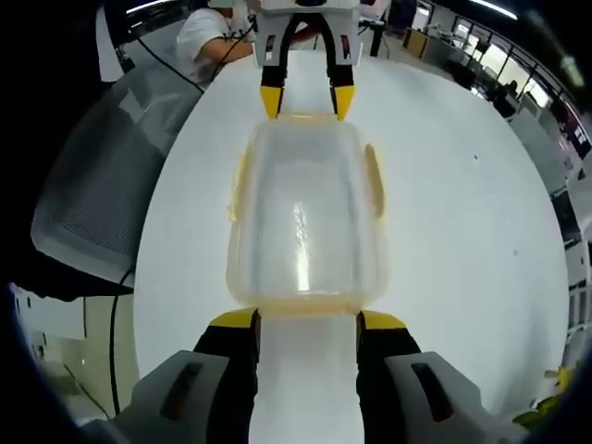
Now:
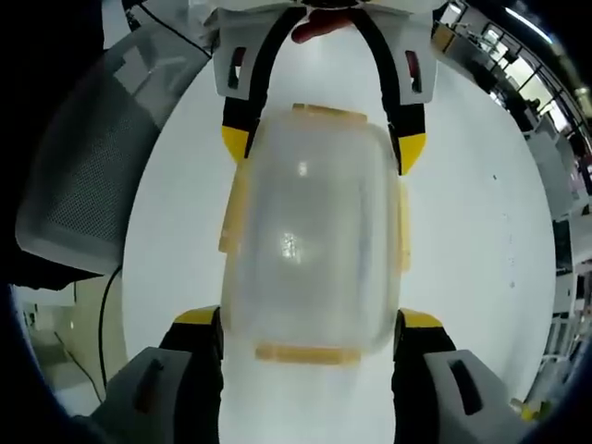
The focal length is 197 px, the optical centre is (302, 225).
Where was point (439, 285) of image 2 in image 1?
[437, 256]
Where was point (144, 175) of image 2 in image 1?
[155, 189]
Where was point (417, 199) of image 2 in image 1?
[399, 182]
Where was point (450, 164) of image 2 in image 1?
[429, 150]
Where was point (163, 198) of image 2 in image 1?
[174, 206]
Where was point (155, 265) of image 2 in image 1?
[167, 263]
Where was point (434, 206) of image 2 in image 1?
[417, 187]
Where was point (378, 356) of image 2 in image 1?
hidden
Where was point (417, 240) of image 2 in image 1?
[406, 217]
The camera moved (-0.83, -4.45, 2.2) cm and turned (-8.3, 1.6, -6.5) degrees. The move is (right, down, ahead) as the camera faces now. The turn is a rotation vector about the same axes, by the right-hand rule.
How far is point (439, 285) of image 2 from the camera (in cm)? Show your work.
Same point in image 1: (437, 256)
Lens distortion: too large to triangulate
Estimated depth ≈ 18.4 cm
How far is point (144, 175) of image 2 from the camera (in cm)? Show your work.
Same point in image 1: (155, 189)
Lens distortion: too large to triangulate
Estimated depth ≈ 19.2 cm
